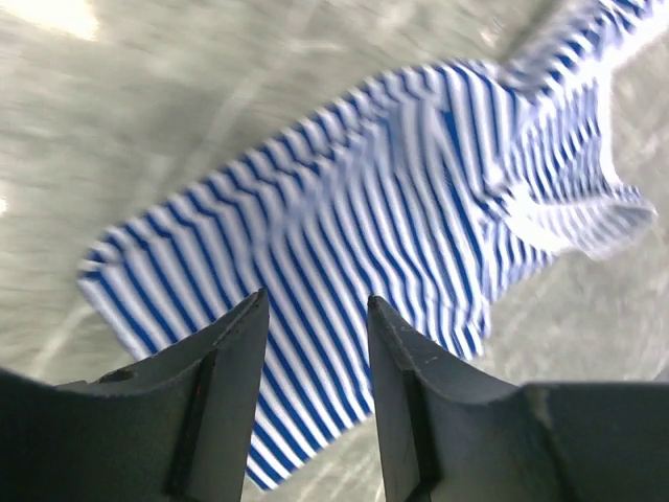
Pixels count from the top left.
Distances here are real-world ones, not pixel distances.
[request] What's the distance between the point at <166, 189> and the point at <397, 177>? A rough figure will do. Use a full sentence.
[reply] As the crow flies, the point at <166, 189> to the point at <397, 177> is 5in.
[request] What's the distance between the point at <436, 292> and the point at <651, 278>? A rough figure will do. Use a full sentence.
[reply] As the crow flies, the point at <436, 292> to the point at <651, 278> is 14in.
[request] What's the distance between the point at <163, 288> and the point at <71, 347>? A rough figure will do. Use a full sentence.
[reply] As the crow flies, the point at <163, 288> to the point at <71, 347> is 2in.
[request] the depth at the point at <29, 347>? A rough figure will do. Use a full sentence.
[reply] The point at <29, 347> lies at roughly 7in from the camera.
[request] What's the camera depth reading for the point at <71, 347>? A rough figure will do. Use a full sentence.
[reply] The point at <71, 347> appears at a camera distance of 7in.
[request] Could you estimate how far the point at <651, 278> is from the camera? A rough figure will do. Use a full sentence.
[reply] Relative to the camera, the point at <651, 278> sits at a depth of 18in.
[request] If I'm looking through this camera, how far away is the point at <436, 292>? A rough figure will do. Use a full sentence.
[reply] The point at <436, 292> sits 11in from the camera.
